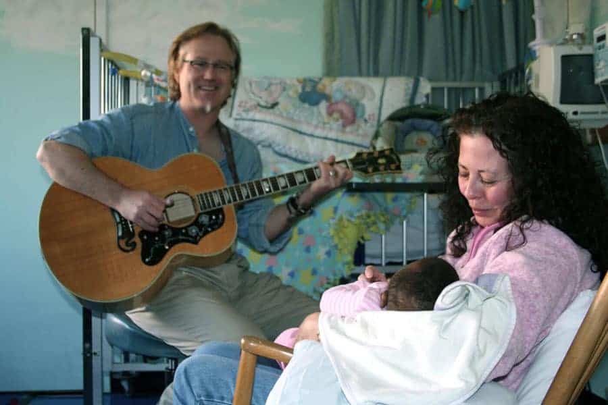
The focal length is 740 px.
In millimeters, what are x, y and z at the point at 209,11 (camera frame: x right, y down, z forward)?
(-454, -913, 3537)

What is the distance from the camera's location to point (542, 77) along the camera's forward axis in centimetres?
268

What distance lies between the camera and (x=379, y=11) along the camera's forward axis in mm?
3555

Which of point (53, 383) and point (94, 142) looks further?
point (53, 383)

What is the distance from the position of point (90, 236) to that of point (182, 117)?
0.50 metres

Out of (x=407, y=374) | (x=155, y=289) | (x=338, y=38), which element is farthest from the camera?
(x=338, y=38)

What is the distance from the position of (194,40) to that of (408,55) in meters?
1.39

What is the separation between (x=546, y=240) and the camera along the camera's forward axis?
3.76 ft

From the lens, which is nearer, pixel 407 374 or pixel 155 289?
pixel 407 374

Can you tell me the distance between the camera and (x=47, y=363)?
336cm

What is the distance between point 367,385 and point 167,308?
3.93ft

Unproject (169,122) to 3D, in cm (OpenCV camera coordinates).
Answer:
(-43, -26, 237)

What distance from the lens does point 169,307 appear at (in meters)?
2.11

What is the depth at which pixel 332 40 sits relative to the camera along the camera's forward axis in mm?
3545

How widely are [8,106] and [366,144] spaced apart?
162 cm

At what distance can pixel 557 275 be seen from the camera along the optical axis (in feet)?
3.58

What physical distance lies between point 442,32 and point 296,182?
1.53 meters

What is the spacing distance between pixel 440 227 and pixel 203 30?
1.24 m

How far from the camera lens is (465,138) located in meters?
1.31

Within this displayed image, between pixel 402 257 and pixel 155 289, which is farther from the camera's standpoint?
pixel 402 257

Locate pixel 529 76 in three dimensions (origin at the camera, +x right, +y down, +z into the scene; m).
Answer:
(0.89, -0.49, 2.89)

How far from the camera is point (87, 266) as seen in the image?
6.99ft

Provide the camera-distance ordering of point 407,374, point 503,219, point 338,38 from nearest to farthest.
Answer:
point 407,374 < point 503,219 < point 338,38
